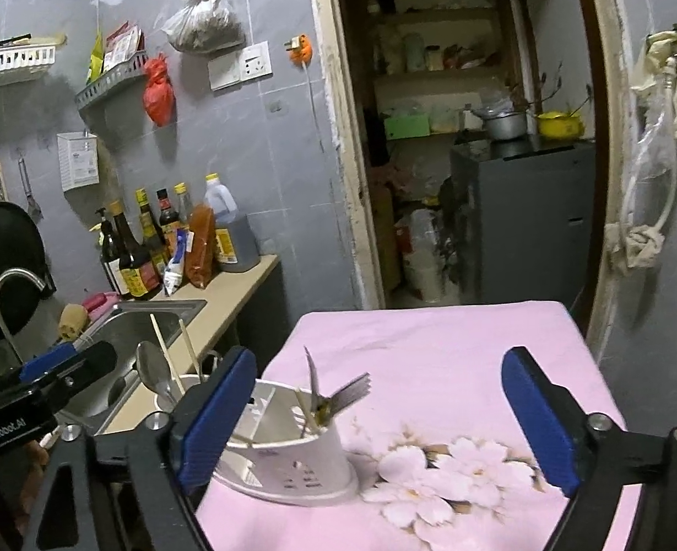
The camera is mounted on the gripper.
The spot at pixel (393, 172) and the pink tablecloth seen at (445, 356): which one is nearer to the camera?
The pink tablecloth seen at (445, 356) is nearer the lens.

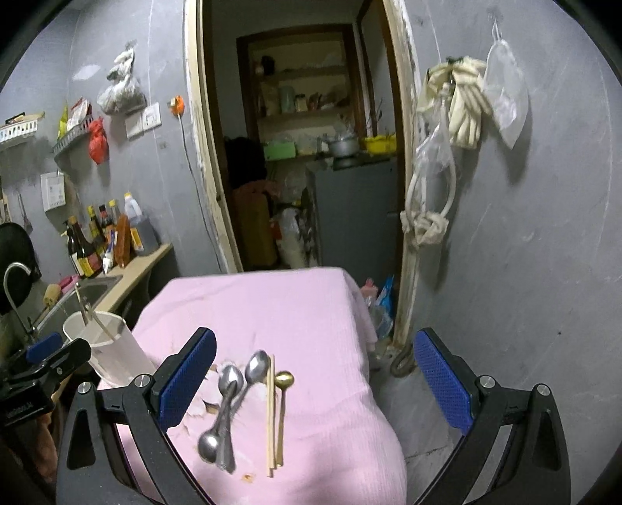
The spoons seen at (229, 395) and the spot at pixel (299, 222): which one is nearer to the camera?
The spoons seen at (229, 395) is nearer the lens.

